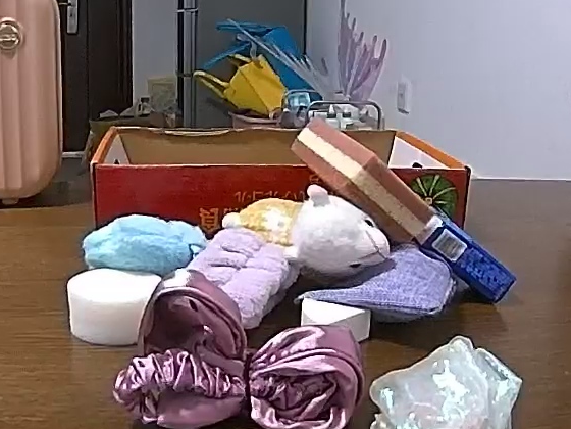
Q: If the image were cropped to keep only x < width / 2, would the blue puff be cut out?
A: No.
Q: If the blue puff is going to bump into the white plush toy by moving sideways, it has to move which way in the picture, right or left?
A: Right.
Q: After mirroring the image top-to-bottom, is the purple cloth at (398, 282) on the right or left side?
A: Right.
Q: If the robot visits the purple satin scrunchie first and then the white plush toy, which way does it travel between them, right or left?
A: Right.
